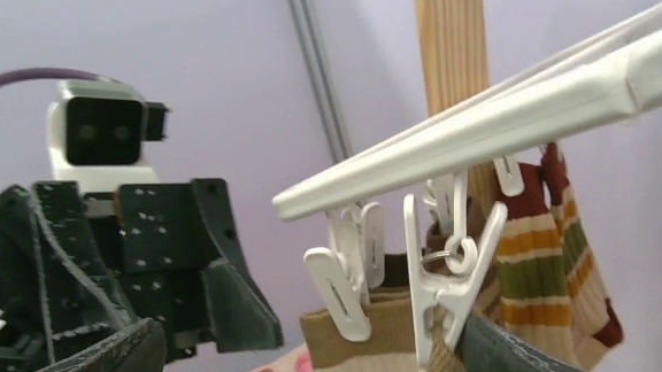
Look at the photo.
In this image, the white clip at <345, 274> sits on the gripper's right.
